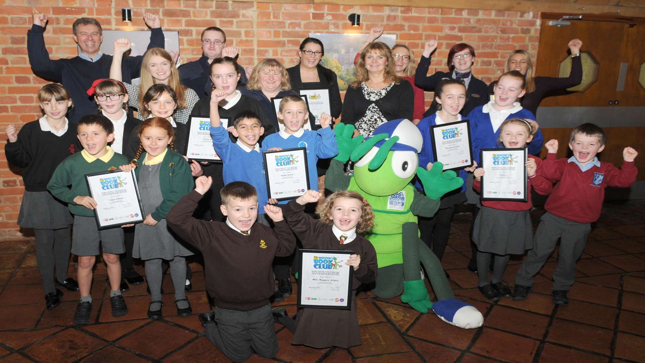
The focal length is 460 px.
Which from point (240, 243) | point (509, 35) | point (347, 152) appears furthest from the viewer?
point (509, 35)

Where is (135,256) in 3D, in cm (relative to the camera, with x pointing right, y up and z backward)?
(-144, -58, -356)

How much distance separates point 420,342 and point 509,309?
3.20ft

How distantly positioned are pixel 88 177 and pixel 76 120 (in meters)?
1.39

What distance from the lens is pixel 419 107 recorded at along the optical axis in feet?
15.9

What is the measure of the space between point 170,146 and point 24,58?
2.63m

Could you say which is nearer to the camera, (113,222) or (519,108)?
(113,222)

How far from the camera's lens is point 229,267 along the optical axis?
9.89ft

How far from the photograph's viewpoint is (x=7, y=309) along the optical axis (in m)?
3.75

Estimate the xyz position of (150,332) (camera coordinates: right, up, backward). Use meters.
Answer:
(-1.28, -1.12, -3.44)

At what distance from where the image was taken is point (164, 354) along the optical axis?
3.17m

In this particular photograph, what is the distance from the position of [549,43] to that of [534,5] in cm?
57

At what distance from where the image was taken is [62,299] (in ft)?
12.9

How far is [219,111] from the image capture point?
12.8ft

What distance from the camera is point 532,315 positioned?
373cm

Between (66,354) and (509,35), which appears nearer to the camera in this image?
(66,354)

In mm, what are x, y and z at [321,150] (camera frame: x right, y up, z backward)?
(-4, 243, -3576)

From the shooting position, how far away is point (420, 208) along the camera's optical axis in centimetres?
366

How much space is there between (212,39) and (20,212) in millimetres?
2350

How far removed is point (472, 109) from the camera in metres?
4.52

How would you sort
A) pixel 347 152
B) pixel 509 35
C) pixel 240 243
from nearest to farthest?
pixel 240 243
pixel 347 152
pixel 509 35

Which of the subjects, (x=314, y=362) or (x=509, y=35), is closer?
(x=314, y=362)

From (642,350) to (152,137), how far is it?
12.6 ft
